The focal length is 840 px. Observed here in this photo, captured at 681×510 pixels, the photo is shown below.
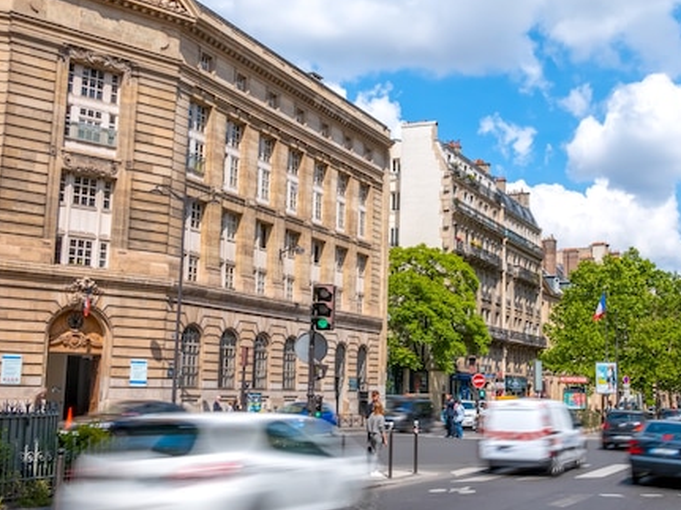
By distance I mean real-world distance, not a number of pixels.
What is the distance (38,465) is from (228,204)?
98.0 feet

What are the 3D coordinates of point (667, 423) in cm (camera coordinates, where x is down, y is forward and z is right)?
(382, 1839, 738)

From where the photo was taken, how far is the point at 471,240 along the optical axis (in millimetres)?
74531

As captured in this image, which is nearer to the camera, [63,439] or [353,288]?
[63,439]

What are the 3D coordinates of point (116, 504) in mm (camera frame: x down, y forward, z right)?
(2801, 9573, -2506)

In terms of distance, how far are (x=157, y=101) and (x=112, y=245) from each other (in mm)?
6935

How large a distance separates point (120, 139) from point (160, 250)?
5166 millimetres

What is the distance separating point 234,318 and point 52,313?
10.0 m

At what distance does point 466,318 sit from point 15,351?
33671 millimetres

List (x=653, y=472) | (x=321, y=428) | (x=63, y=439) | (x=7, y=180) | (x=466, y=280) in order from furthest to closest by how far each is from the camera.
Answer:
(x=466, y=280)
(x=7, y=180)
(x=653, y=472)
(x=63, y=439)
(x=321, y=428)

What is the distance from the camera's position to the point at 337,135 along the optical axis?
5306 cm

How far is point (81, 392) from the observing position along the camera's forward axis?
3762cm

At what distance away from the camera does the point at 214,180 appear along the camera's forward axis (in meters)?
42.1

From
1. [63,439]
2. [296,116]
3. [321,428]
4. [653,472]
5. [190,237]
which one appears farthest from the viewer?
[296,116]

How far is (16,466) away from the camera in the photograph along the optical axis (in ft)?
43.5

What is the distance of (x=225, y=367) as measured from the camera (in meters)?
42.4

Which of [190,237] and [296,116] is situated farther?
[296,116]

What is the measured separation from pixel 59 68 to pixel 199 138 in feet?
25.2

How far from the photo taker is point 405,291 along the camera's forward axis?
5912 cm

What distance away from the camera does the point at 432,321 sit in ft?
192

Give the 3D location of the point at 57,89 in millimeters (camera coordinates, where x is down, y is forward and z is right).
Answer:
(-6993, 36241, -11880)

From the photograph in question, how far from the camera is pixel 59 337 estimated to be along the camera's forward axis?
117ft
